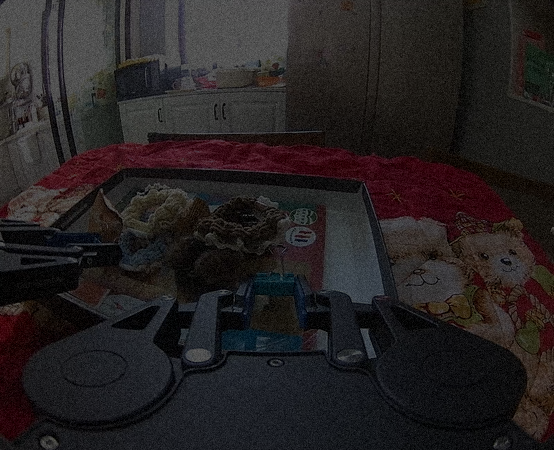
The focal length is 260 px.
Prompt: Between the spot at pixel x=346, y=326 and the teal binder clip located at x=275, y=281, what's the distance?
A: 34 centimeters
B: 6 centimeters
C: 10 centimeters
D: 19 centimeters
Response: B: 6 centimeters

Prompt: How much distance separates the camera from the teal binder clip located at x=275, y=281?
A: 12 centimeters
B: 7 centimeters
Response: A: 12 centimeters

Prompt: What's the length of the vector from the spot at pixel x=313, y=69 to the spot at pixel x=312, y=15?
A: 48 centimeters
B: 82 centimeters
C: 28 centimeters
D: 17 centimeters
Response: C: 28 centimeters

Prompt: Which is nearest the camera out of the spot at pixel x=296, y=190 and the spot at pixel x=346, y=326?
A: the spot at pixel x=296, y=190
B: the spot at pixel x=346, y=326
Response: B: the spot at pixel x=346, y=326

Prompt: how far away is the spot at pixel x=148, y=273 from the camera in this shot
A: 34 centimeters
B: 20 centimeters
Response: B: 20 centimeters

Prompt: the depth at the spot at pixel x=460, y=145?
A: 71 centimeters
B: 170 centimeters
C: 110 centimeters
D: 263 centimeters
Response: C: 110 centimeters

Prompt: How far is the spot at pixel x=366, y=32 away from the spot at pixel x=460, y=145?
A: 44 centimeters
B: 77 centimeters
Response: B: 77 centimeters

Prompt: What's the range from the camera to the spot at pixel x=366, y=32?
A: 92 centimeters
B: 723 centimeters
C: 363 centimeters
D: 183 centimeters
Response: A: 92 centimeters

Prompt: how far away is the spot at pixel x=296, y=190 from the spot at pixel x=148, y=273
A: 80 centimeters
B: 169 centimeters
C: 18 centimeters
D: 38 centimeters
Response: C: 18 centimeters

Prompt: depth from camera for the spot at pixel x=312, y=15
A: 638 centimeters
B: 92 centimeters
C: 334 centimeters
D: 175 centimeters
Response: B: 92 centimeters

